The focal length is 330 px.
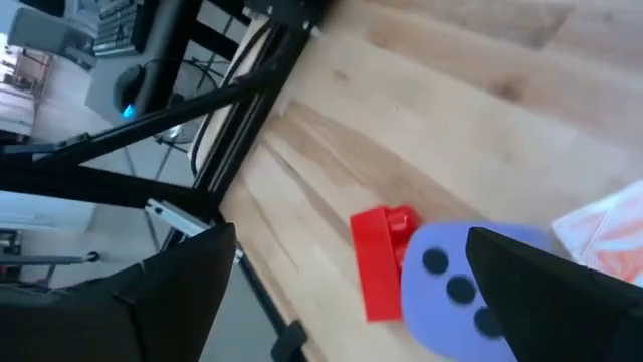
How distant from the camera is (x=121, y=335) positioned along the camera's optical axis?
0.056 meters

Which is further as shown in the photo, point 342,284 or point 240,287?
point 240,287

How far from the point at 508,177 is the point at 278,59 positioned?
1.101 feet

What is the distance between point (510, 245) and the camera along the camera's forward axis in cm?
8.8

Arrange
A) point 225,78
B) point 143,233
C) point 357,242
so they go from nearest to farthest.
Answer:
1. point 357,242
2. point 225,78
3. point 143,233

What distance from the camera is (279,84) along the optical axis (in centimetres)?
47.6

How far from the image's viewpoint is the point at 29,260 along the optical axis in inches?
124.72

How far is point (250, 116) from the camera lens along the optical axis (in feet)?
1.613

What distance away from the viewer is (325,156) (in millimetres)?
395

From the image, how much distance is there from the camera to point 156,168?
9.530 feet

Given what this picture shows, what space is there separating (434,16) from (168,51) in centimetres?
59.5

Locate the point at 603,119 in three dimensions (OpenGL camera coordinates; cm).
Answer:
(19.4, 4.4, -22.3)

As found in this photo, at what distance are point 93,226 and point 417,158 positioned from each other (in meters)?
4.565

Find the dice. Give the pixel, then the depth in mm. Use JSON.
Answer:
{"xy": [457, 292], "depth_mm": 190}

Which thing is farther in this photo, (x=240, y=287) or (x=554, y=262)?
(x=240, y=287)

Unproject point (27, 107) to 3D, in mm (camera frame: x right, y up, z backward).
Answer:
(-3525, 900, -3871)

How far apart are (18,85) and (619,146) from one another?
5257 millimetres

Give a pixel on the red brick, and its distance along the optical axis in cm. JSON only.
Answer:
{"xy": [382, 259], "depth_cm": 28.0}

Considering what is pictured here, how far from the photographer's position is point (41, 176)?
365 mm
